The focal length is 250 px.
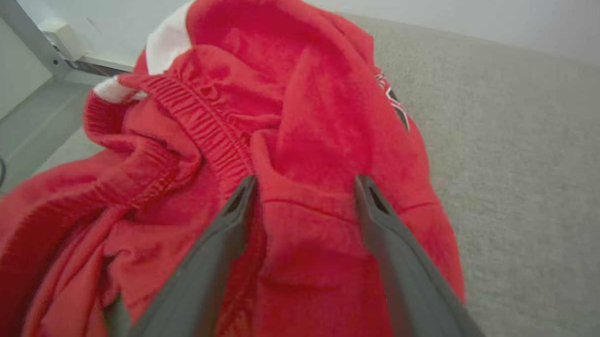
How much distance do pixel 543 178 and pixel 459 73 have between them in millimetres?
80

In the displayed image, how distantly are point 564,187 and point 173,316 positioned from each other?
14.6 centimetres

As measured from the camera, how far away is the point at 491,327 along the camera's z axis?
7.2 centimetres

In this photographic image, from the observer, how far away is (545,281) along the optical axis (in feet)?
0.254

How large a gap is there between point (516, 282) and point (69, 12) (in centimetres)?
85.2

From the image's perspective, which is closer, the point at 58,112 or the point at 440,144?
the point at 440,144

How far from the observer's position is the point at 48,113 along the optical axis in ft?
2.179

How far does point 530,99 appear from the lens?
13.2 cm

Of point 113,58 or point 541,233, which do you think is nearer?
point 541,233

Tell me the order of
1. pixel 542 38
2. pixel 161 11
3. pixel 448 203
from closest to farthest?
pixel 448 203 → pixel 542 38 → pixel 161 11

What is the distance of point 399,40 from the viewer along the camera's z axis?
179mm

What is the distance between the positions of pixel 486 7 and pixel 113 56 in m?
0.774

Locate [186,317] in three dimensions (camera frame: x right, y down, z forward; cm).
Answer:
(-2.6, 3.4, 5.6)

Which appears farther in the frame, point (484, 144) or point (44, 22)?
point (44, 22)

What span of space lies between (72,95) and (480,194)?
0.995m

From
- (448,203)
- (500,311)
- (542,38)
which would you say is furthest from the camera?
(542,38)

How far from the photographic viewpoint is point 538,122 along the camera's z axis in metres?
0.120

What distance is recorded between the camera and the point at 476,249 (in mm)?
85

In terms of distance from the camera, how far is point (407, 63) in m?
0.156

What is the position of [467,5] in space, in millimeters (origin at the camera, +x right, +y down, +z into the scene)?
(212, -207, 293)

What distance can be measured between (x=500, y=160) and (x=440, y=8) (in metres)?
0.301

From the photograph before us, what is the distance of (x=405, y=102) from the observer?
0.132 m

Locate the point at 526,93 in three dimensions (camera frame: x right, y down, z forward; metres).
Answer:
(0.131, -0.044, 0.135)
